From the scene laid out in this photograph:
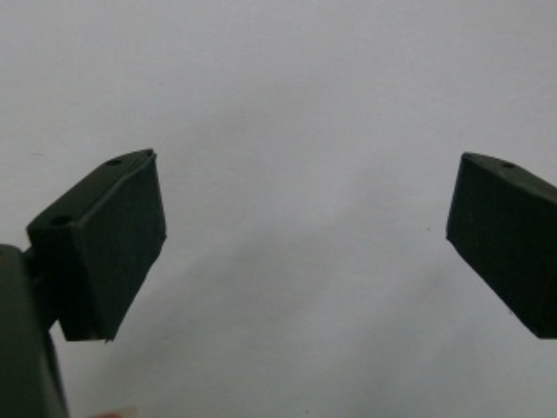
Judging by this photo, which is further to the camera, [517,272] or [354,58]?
[354,58]

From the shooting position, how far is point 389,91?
0.558 ft

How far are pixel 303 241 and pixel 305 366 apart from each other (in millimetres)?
42

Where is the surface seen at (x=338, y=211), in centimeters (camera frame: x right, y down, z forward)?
(2.3, 0.1, 14.2)

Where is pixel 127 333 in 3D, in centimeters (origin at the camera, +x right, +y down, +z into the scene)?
(-4.7, 3.9, 11.9)

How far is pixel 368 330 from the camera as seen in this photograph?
12.4cm

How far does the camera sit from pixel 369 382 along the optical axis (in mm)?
116

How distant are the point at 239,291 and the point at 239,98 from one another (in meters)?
0.085

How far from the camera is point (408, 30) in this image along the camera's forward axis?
188 millimetres

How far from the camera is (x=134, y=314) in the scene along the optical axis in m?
0.122

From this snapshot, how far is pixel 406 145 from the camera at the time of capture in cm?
15.7

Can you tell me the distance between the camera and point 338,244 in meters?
0.136

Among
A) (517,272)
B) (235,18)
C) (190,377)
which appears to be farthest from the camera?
(235,18)

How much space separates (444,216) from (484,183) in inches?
2.29

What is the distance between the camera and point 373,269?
0.436 feet

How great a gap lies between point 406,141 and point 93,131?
0.424ft

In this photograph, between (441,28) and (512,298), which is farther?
(441,28)

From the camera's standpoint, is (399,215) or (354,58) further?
(354,58)

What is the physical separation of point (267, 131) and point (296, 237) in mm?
49

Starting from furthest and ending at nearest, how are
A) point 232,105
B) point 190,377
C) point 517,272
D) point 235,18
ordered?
point 235,18 → point 232,105 → point 190,377 → point 517,272

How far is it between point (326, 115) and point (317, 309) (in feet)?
0.271

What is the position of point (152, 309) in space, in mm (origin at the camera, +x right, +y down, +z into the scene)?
(-41, 33, 123)

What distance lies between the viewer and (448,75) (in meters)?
0.176
